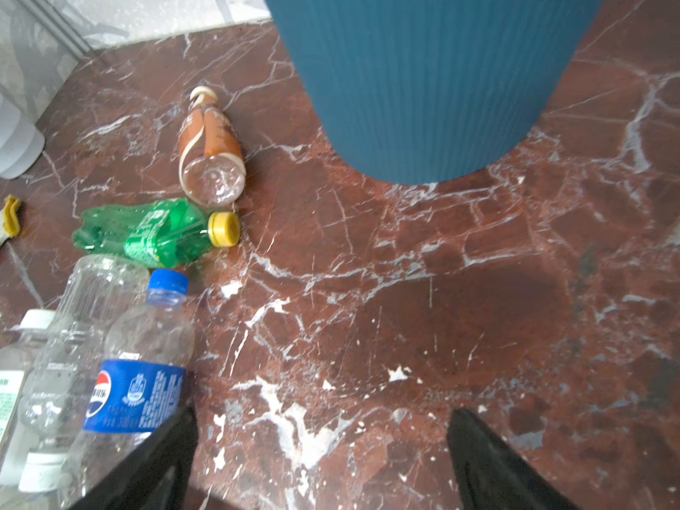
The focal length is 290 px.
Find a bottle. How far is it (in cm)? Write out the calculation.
Position in the image: (163, 232)
Edges: (72, 241), (240, 227)
Size in the image = √((240 − 72)² + (241 − 227)²) = 169 px
True size ≈ 16.5 cm
Depth = focal length × true size / size in the image = 290 × 16.5 / 169 = 28.3 cm
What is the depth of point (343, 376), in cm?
20.6
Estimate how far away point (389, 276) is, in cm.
22.3
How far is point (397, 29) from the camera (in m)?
0.13
